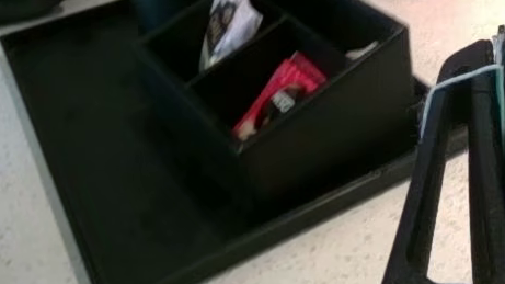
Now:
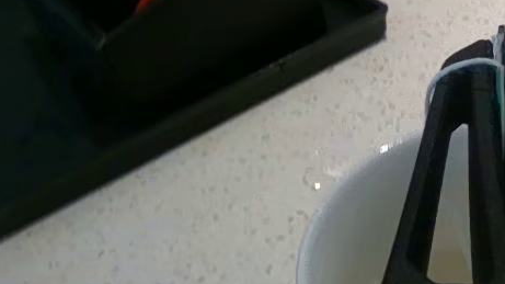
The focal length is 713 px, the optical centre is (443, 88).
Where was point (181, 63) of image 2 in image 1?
[299, 166]
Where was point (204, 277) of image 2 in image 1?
out of view
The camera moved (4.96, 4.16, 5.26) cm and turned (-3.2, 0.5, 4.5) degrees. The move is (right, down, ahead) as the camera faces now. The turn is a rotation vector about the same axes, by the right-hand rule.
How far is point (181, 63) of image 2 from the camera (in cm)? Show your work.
Same point in image 1: (299, 166)
Lens distortion: small
Corrected for the turn = (299, 166) rotated by (3.2, -0.5, -4.5) degrees = (298, 137)
Parallax in x = 298 − 181 = 117 px
Pixels from centre = 298 − 443 = -145 px
Depth = (focal length × move right − pixels from centre × move ahead) ÷ parallax = (713 × 4.96 − (-145) × 5.26) ÷ 117 = (3536.48 − (-762.7)) ÷ 117 = 4299.18 ÷ 117 = 36.7 cm
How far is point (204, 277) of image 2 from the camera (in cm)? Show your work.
Same point in image 1: out of view, so can't triangulate
Estimated depth ≈ 29.8 cm
